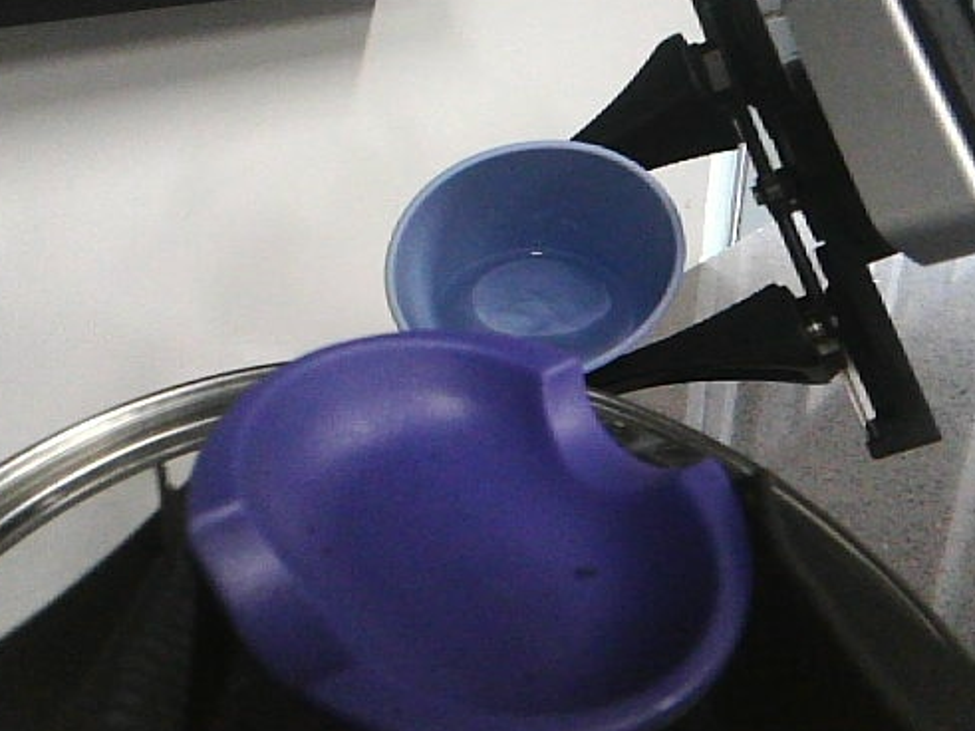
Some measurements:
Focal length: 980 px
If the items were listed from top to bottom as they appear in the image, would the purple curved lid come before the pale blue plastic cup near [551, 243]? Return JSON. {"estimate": "no"}
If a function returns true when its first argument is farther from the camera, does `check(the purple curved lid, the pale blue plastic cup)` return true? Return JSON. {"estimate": "no"}
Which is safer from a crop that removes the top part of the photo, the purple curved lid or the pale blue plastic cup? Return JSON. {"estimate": "the purple curved lid"}
